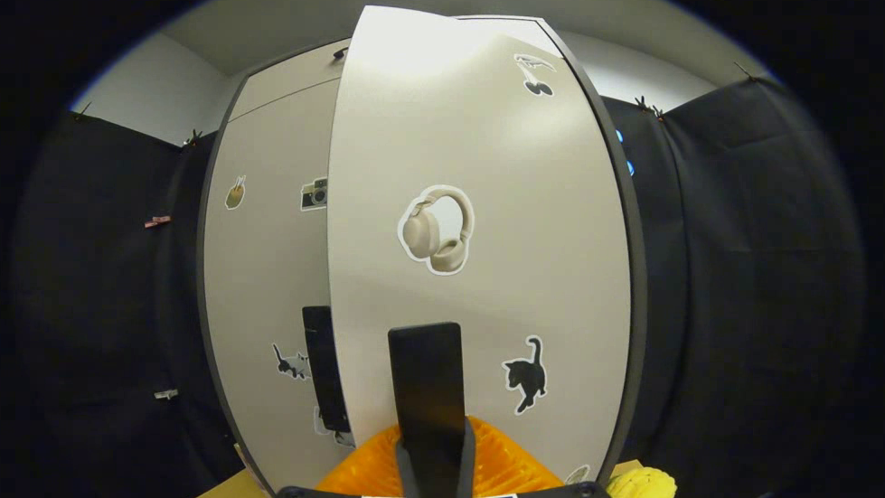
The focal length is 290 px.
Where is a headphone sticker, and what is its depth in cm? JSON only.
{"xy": [428, 249], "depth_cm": 13.3}
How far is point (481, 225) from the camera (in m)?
0.138
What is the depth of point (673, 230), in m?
0.627
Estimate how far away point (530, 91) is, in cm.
14.2
